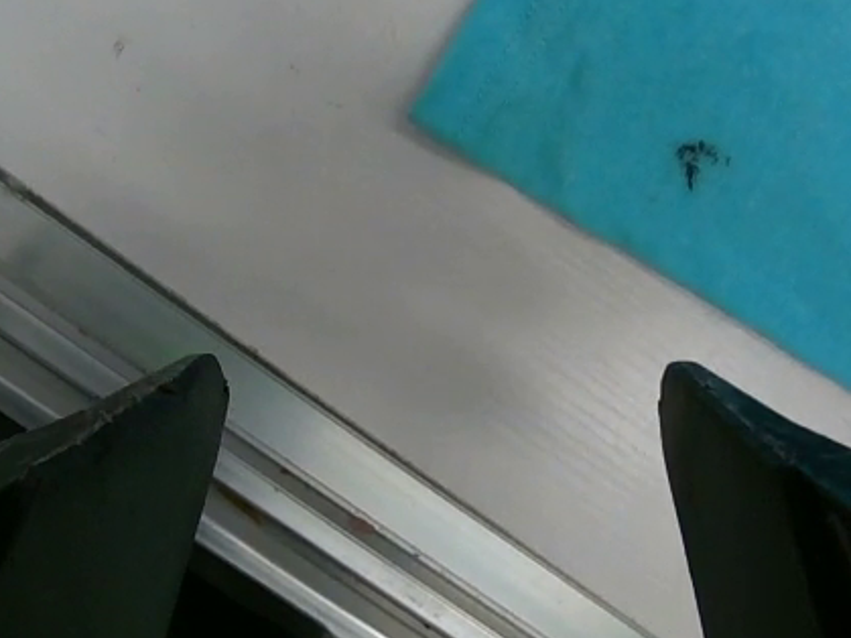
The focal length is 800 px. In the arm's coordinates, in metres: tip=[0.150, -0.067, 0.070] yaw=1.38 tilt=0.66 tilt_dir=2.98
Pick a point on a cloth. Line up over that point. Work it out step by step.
Cloth: at (799, 45)
Where the gripper would land: (453, 299)
Error right in the image ≈ 0.082 m
Error up in the image ≈ 0.063 m
Image right, in the arm's axes = (cos(yaw), sin(yaw)) = (cos(1.38), sin(1.38)) = (0.190, 0.982)
Image up, in the arm's axes = (-sin(yaw), cos(yaw)) = (-0.982, 0.190)
Move = error right × image right + error up × image up = 0.082 × (0.190, 0.982) + 0.063 × (-0.982, 0.190) = (-0.046, 0.092) m
Target = tip + move = (0.150, -0.067) + (-0.046, 0.092) = (0.104, 0.025) m
Distance to move = √((-0.046)² + 0.092²) = 0.103 m
Lined up to begin with (within 0.02 m)? 0.103 ≥ 0.02, so no
